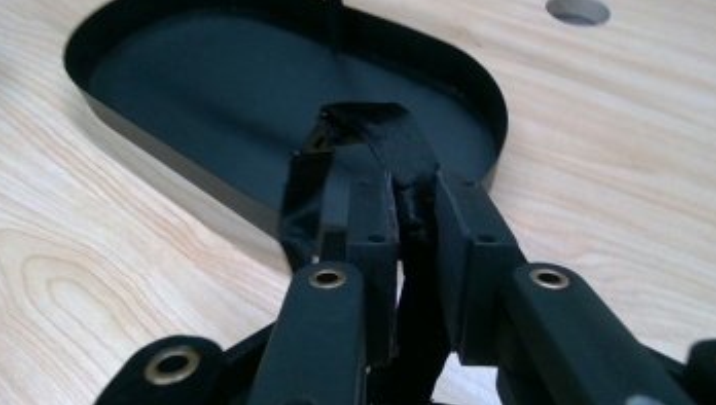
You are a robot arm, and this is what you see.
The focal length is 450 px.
Operator: Distance of the surface at [97, 227] from the lens?
A) 9.2 in
B) 17.1 in
Robot: A) 9.2 in
Operator: If you measured from the camera, how much farther would the surface at [52, 274] be than the surface at [667, 395]?
A) 0.8 in
B) 3.3 in
C) 1.6 in
D) 6.7 in
Robot: D) 6.7 in
Operator: Taking depth into account, what's the distance between the surface at [587, 70] and the surface at [52, 274]?
A) 13.2 in
B) 23.5 in
C) 7.4 in
Robot: A) 13.2 in
Operator: How much distance separates the camera from the surface at [130, 42]?
A) 5.2 in
B) 13.4 in
C) 8.4 in
D) 3.3 in
Robot: B) 13.4 in
Operator: Estimate the distance from the camera to the surface at [112, 327].
A) 4.4 in
B) 2.4 in
C) 7.9 in
Robot: C) 7.9 in
Operator: i need the depth for the surface at [587, 70]
A) 6.6 in
B) 11.6 in
Robot: B) 11.6 in
Operator: I want to know how far the surface at [422, 194] is from the camera.
A) 36.5 in
B) 17.6 in
C) 4.1 in
D) 8.5 in
Robot: C) 4.1 in
